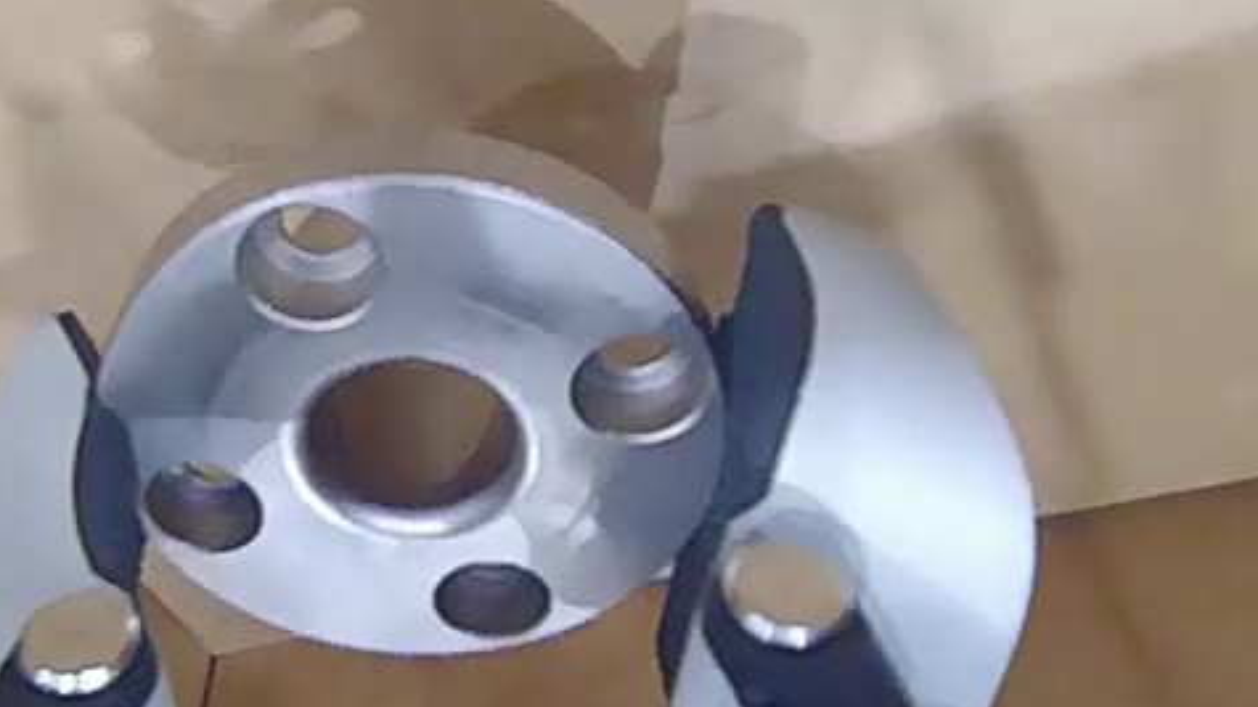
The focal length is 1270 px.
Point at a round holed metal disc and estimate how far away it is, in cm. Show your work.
Position in the image: (425, 409)
Opposite edges: (137, 447), (707, 356)
Apparent size = √((707 - 137)² + (447 - 356)²) = 577 px
Real size ≈ 5.1 cm
Depth = focal length · real size / apparent size = 1270 · 5.1 / 577 = 11.2 cm
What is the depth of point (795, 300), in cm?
10.4
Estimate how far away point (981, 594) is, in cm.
9.2
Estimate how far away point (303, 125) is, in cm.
14.4
